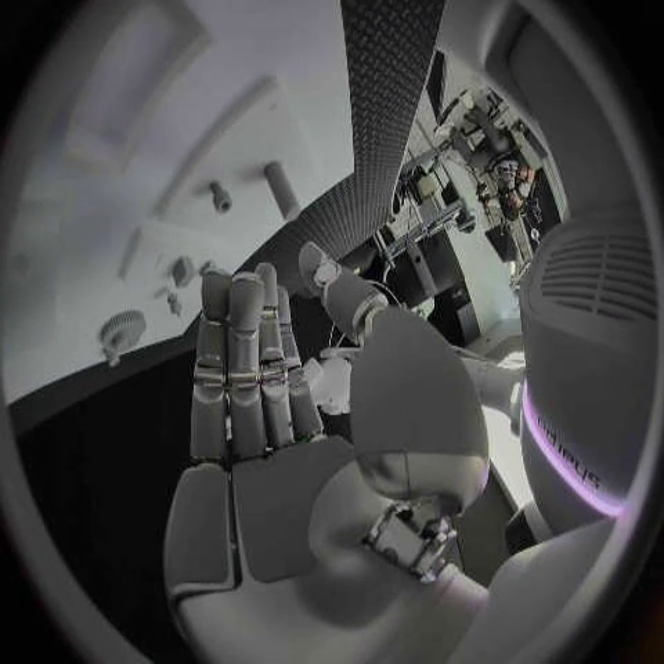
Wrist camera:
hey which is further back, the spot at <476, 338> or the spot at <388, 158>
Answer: The spot at <476, 338>.
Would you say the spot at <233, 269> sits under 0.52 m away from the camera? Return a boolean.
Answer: True
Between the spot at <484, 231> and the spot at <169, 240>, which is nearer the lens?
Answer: The spot at <169, 240>.
